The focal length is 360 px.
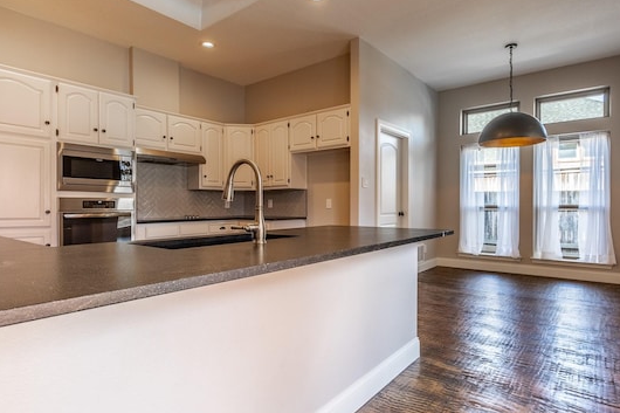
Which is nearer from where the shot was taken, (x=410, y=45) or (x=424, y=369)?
(x=424, y=369)

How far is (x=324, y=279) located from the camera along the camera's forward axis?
168 cm

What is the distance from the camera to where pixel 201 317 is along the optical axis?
1195 millimetres

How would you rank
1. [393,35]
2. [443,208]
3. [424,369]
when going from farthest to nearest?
[443,208] > [393,35] > [424,369]

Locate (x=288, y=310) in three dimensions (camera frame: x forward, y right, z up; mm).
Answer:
(1495, -87, -433)

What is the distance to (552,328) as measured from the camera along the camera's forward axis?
2924 millimetres

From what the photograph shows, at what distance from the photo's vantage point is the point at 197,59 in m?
4.87

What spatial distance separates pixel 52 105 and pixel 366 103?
3132mm

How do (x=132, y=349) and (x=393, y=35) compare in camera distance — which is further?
(x=393, y=35)

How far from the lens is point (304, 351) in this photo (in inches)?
61.6

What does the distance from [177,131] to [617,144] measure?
18.5ft

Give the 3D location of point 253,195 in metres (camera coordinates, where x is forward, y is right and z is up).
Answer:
(5.82, -0.88, 0.16)

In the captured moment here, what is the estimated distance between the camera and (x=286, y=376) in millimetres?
1468

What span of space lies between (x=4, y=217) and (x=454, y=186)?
568 cm

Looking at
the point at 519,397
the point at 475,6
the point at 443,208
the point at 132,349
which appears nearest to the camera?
the point at 132,349

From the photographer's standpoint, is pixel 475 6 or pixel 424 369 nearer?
pixel 424 369

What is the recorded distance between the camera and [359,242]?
1.63 m

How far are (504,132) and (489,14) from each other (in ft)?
3.94

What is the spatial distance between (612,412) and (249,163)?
7.20 feet

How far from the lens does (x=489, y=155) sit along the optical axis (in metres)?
5.52

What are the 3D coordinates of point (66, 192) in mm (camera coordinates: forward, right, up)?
(3615, -2301, 125)

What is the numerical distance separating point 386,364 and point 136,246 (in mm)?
1498

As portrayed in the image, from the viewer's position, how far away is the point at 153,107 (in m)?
4.61
